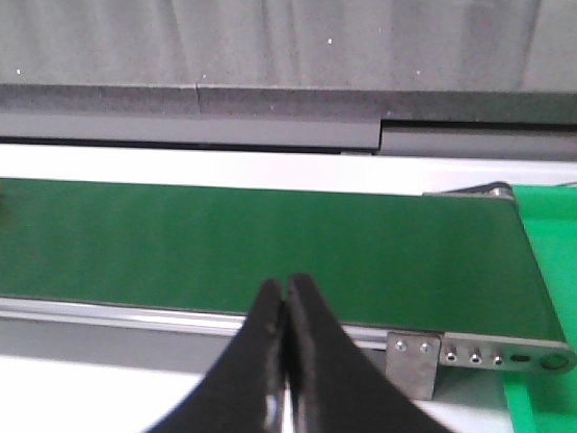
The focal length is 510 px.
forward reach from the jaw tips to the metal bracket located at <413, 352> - 16.7 centimetres
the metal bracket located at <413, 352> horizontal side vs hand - Right
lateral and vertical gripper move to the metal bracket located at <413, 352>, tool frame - Right by 8.1 centimetres and down by 14.8 centimetres
